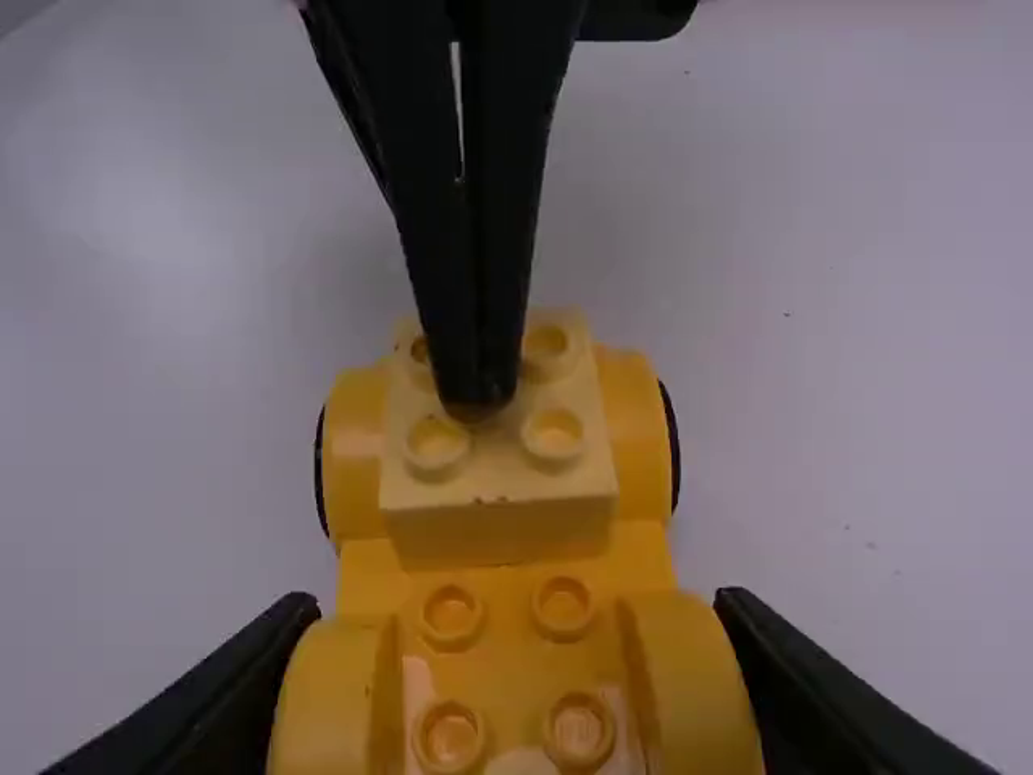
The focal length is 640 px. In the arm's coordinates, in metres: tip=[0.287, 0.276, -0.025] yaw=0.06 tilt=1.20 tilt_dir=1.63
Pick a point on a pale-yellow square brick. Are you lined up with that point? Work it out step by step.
Pale-yellow square brick: at (497, 488)
Where the gripper would land, going straight down: (523, 627)
Gap right in the picture: about -0.003 m
Gap up in the picture: about 0.011 m
Picture right, in the arm's axes = (cos(yaw), sin(yaw)) = (cos(0.06), sin(0.06)) = (0.998, 0.060)
Picture up, in the arm's axes = (-sin(yaw), cos(yaw)) = (-0.060, 0.998)
Move = gap right * picture right + gap up * picture up = -0.003 * (0.998, 0.060) + 0.011 * (-0.060, 0.998) = (-0.004, 0.011) m
Goal = tip + move = (0.287, 0.276) + (-0.004, 0.011) = (0.283, 0.287) m
Distance to move = sqrt((-0.004)^2 + 0.011^2) = 0.012 m
Lined up (within 0.02 m)? 0.012 < 0.02, so yes
